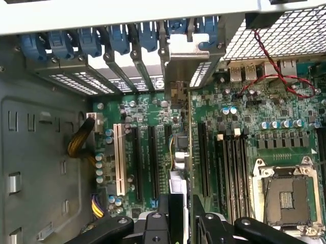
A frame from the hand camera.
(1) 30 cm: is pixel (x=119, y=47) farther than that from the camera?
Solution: no
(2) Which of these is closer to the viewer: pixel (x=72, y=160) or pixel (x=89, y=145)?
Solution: pixel (x=72, y=160)
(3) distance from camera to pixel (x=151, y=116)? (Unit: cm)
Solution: approx. 25.5 cm
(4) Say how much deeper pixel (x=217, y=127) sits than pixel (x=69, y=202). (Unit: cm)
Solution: approx. 4.8 cm
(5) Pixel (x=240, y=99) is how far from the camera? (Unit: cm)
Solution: approx. 25.0 cm
